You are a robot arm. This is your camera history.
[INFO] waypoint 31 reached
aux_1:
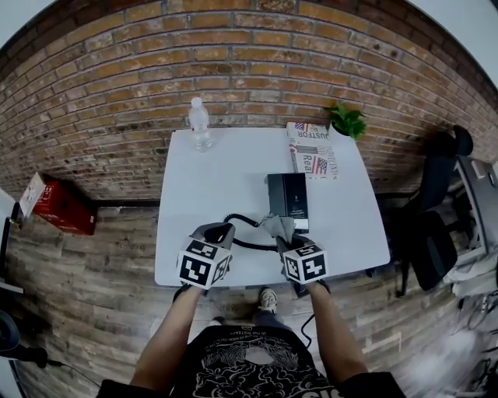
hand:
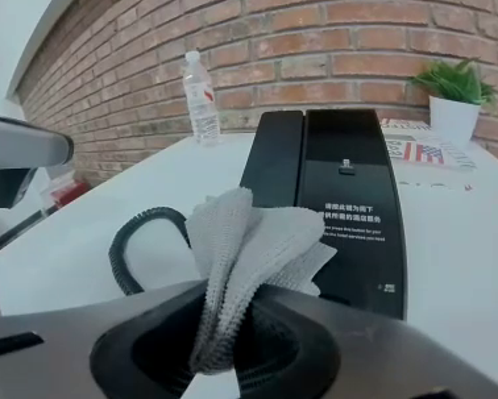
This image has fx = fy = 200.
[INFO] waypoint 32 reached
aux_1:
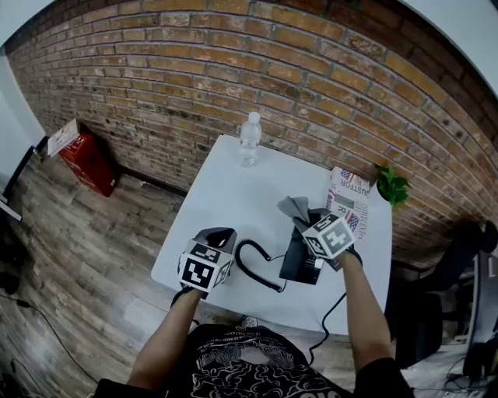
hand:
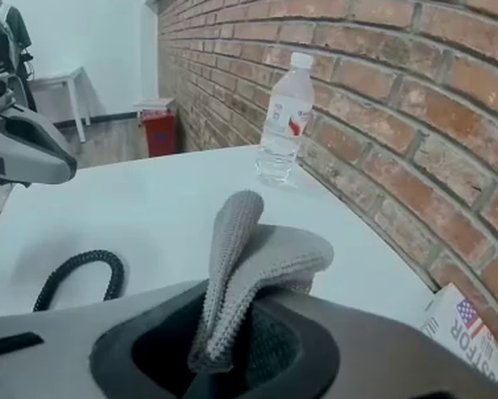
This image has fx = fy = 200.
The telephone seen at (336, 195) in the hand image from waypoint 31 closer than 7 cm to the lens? no
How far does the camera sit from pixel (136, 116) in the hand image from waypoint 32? 226.7 cm
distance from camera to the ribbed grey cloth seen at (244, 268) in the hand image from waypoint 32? 9.6 cm
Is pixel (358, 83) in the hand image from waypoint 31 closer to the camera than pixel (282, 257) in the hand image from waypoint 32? no
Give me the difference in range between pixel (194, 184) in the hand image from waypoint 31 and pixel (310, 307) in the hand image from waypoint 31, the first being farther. 23.5 cm
